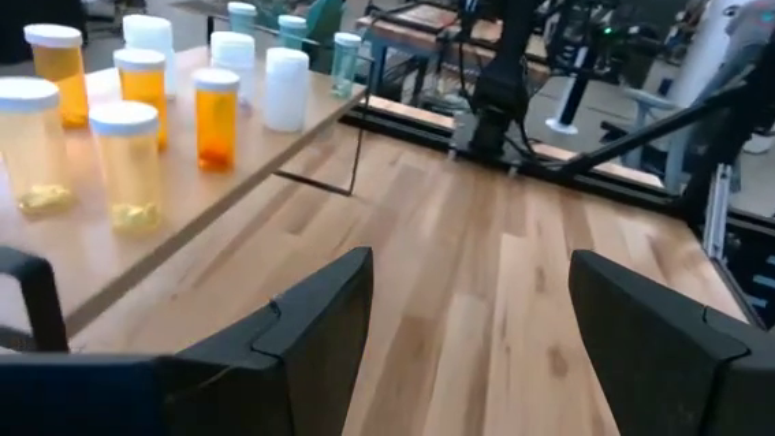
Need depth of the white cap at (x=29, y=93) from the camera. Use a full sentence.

Seen from the camera, the white cap at (x=29, y=93) lies at a depth of 19.4 centimetres.

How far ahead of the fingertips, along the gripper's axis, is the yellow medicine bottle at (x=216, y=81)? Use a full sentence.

Projected onto the approach axis, the distance from the fingertips to the yellow medicine bottle at (x=216, y=81) comes to 17.9 centimetres.

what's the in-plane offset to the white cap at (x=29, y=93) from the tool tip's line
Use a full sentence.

Before approaching the white cap at (x=29, y=93), the arm must first move 19.3 centimetres left and 3.1 centimetres up.

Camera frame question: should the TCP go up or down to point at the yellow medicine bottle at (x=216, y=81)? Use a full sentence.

In the gripper's camera frame, the direction toward the yellow medicine bottle at (x=216, y=81) is up.

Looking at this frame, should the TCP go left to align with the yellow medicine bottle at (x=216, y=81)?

yep

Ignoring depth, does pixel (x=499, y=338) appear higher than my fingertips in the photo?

Nope.

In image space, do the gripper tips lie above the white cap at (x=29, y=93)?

Nope.

